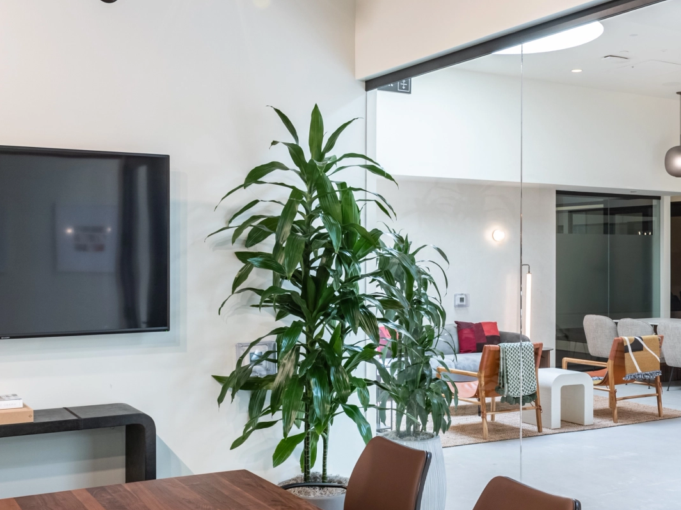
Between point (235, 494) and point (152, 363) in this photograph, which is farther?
point (152, 363)

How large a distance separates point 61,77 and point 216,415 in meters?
1.92

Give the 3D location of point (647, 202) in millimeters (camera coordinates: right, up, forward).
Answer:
(1277, 220, 3503)

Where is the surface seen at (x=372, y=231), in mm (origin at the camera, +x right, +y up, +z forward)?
(170, 119, 4428)

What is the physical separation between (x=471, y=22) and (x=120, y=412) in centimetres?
251

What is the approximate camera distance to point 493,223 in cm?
429

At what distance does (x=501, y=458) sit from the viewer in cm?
423

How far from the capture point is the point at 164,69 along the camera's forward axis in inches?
182

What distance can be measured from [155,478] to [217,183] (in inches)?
62.7

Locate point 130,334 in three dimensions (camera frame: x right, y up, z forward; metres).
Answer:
(-1.08, -0.41, 4.54)

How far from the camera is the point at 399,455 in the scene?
313cm

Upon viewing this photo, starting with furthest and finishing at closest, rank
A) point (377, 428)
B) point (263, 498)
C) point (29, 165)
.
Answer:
point (377, 428) → point (29, 165) → point (263, 498)

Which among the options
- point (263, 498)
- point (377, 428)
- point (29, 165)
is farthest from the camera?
point (377, 428)

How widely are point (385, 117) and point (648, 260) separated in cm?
214

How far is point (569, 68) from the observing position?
12.6ft

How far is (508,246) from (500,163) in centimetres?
41

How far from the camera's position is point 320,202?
4.45m

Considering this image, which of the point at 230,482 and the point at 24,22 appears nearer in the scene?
the point at 230,482

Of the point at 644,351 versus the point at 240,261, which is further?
the point at 240,261

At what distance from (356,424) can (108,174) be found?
1874 millimetres

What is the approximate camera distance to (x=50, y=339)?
4.33 meters

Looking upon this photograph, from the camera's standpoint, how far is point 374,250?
4.62m

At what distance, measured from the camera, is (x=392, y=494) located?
10.1 ft
